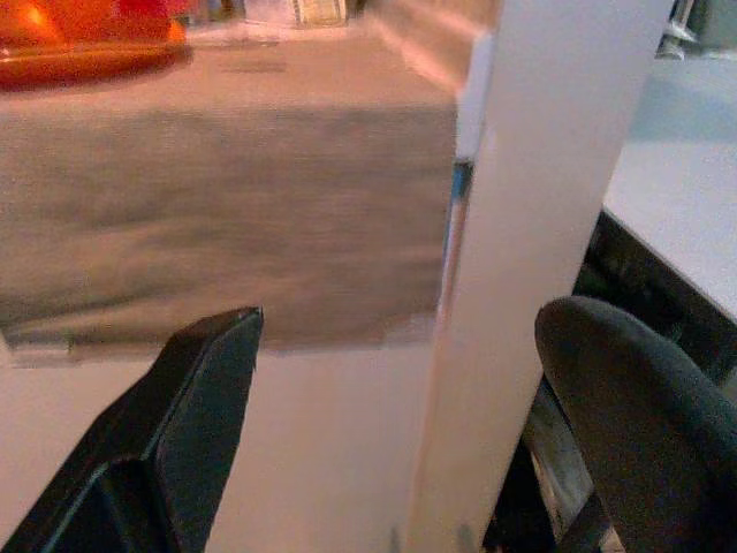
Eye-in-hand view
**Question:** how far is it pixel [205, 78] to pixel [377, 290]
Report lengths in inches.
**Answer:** 6.9

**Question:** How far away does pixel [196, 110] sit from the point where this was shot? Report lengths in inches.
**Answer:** 9.7

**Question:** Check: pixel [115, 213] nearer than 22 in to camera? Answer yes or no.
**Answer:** yes

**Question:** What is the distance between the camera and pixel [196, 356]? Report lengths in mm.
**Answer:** 76

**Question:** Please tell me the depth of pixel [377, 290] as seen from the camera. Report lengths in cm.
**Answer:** 33.9

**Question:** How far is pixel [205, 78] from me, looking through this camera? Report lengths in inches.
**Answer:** 11.2

